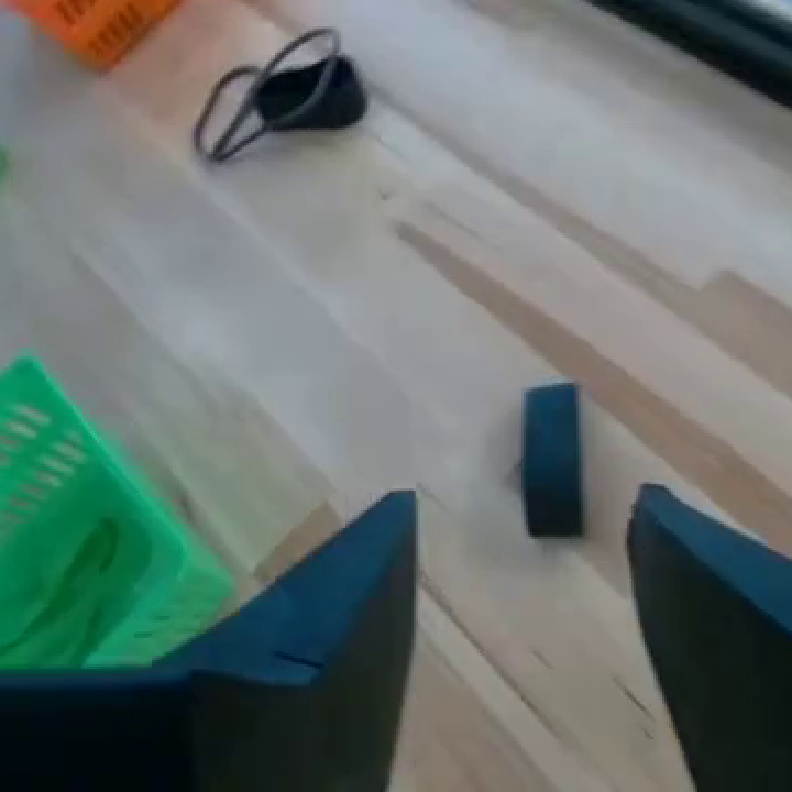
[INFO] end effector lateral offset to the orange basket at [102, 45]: Left 20.5 centimetres.
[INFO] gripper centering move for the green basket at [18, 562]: Left 19.1 centimetres, down 10.7 centimetres.
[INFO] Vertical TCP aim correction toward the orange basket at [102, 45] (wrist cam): Up.
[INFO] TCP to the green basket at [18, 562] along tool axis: 14.8 centimetres.
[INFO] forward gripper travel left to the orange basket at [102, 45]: 32.2 centimetres.
